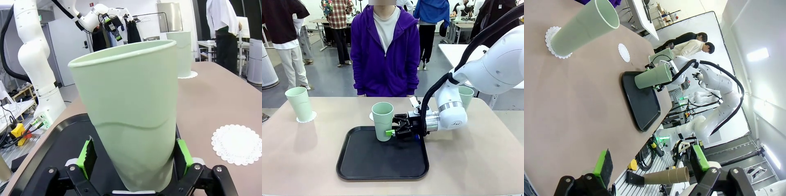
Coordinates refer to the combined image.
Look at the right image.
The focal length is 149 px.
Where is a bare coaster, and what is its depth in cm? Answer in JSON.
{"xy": [623, 52], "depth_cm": 70.0}
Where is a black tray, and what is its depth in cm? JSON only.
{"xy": [640, 104], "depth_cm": 69.3}
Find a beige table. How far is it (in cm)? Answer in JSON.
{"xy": [573, 106], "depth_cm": 30.6}
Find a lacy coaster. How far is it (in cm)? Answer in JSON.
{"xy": [549, 37], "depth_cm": 26.4}
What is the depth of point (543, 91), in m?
0.235
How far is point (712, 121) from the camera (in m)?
0.903
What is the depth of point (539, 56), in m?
0.237
